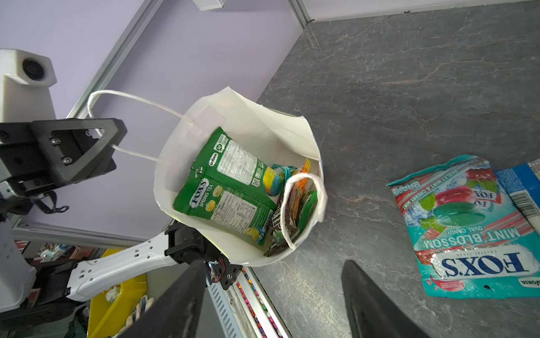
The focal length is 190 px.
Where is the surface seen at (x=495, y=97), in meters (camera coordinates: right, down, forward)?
(0.369, -0.103, 0.310)

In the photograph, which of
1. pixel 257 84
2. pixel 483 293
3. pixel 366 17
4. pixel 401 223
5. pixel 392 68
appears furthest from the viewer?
pixel 257 84

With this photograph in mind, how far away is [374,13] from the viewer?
0.54 m

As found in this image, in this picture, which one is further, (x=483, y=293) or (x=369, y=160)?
(x=369, y=160)

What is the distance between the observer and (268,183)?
332 millimetres

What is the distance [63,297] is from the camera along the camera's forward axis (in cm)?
36.8

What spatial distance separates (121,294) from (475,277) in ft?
2.81

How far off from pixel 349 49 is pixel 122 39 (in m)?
0.59

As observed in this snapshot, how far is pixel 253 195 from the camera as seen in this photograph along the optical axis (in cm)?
31.6

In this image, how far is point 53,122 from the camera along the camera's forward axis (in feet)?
0.65

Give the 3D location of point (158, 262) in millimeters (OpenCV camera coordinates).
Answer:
(-246, 200, 411)

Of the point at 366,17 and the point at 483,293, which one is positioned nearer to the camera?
the point at 483,293

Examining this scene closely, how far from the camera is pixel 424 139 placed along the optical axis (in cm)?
34.5

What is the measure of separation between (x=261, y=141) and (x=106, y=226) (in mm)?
642

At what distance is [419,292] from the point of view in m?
0.28

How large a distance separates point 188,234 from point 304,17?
79.7 cm

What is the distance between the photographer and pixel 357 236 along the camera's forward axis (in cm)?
34.7
